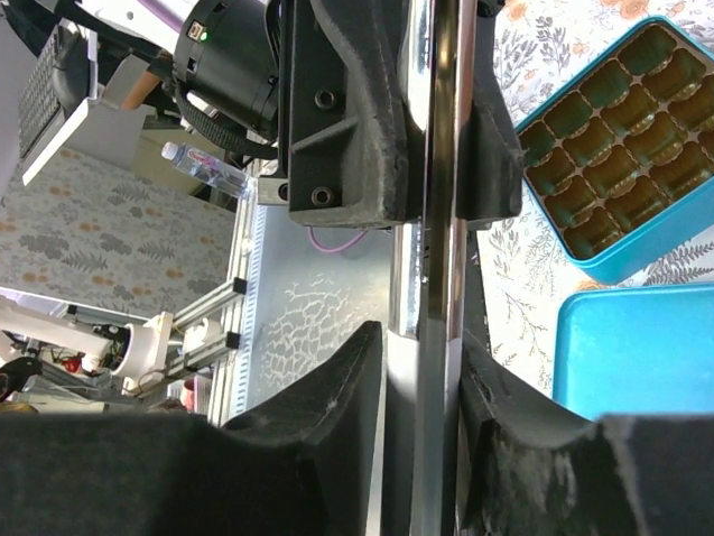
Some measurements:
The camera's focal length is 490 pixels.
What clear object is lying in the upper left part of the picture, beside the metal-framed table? a plastic bottle
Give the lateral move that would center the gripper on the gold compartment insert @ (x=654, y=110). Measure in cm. 20.9 cm to the right
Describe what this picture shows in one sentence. A gripper's black jaws are near a shiny metallic object that another black robot gripper is also holding, above a work area with floral-patterned covering and blue containers.
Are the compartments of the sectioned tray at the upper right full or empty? empty
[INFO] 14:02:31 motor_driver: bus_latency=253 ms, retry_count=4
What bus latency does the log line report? 253 ms
